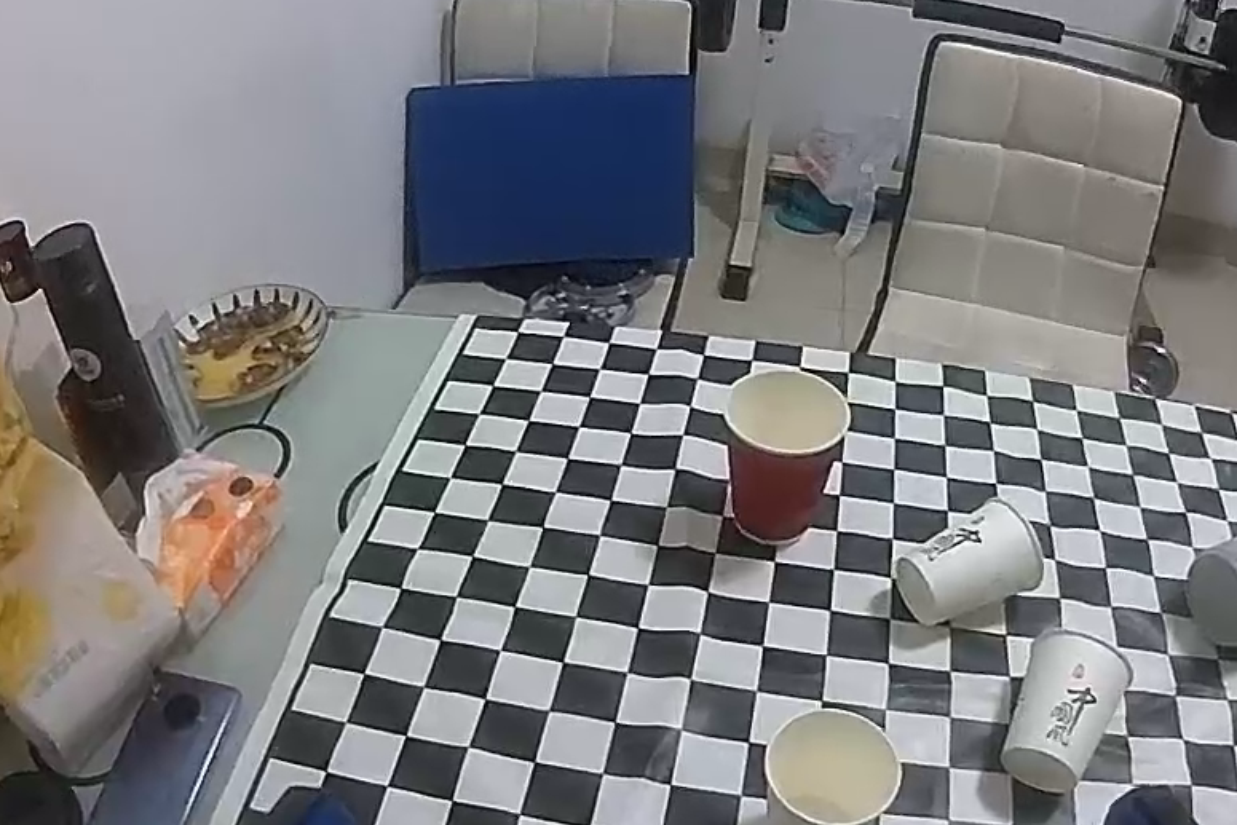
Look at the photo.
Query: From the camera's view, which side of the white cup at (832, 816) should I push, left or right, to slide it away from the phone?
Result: left
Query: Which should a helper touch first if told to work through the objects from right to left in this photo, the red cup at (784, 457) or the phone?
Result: the red cup
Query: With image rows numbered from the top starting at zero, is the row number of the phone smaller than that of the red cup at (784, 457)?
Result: no
